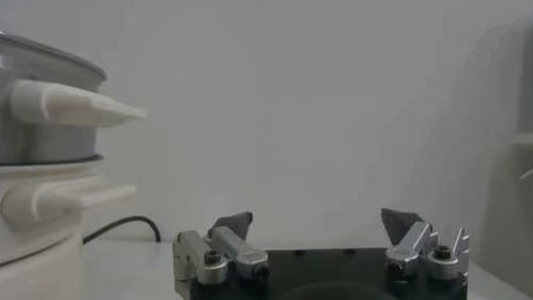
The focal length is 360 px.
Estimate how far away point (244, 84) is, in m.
0.619
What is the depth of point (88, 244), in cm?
54.5
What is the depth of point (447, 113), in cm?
67.3
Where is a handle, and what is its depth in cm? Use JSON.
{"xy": [52, 103], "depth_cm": 21.5}
